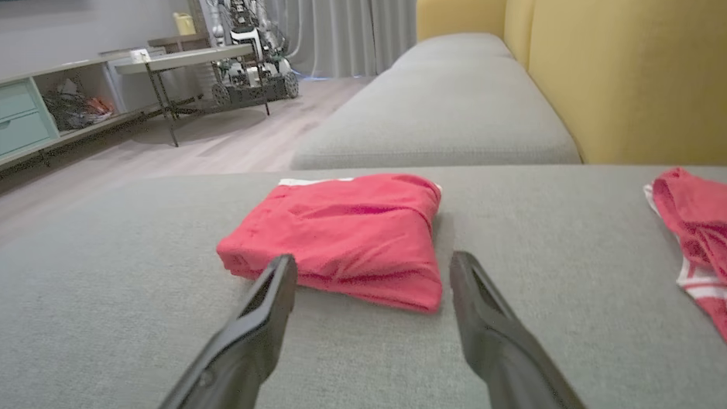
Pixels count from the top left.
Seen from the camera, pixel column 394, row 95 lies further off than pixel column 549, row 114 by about 190 mm.
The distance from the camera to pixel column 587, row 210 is 363 mm.
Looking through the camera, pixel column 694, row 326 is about 236 mm away.
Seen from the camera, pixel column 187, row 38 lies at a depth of 2946 mm.
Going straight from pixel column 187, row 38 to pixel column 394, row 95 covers 2610 mm.
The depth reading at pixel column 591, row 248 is 311 mm.
